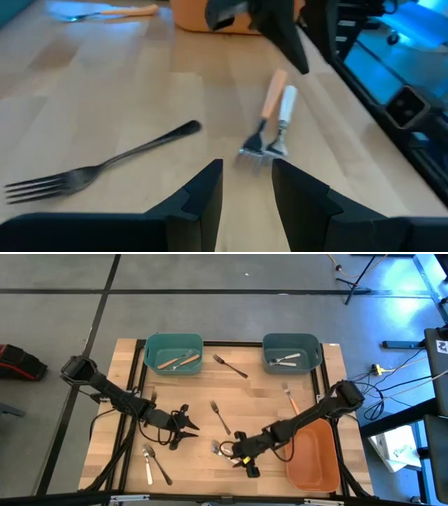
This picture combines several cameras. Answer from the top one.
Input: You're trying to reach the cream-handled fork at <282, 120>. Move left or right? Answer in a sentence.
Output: The lateral correction needed for the cream-handled fork at <282, 120> is to the right.
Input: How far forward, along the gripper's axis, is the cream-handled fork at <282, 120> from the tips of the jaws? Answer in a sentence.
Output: In the pointing direction, the distance still to close between the jaws and the cream-handled fork at <282, 120> is 17.3 cm.
